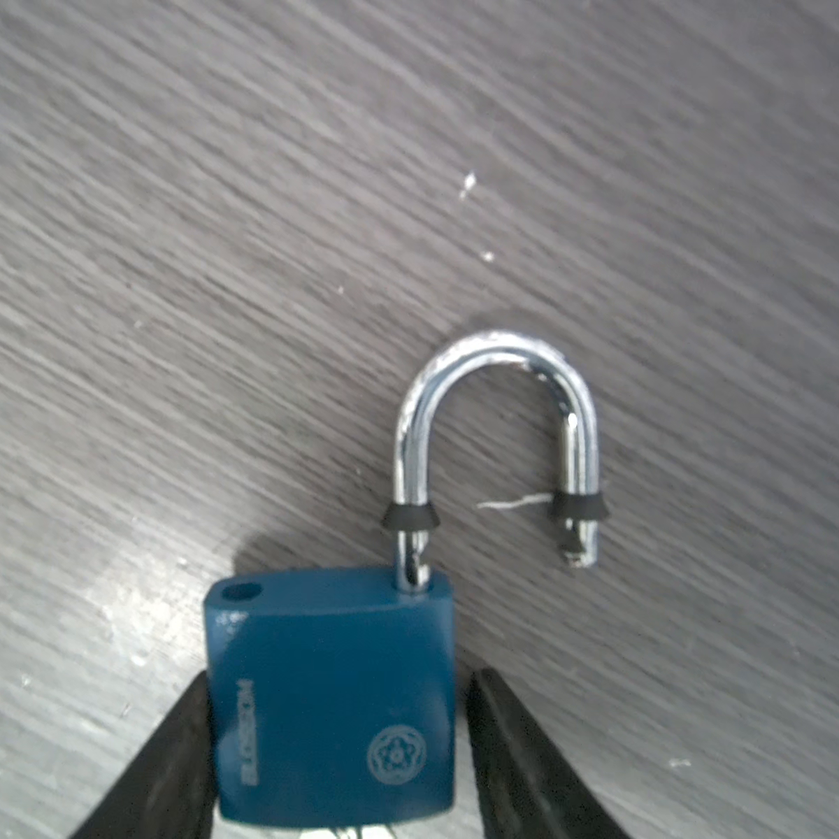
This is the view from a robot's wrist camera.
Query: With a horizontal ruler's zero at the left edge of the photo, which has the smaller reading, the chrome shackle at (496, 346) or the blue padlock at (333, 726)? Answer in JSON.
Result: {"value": "the blue padlock"}
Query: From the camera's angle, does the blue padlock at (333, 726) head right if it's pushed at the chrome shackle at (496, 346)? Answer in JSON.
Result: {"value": "yes"}
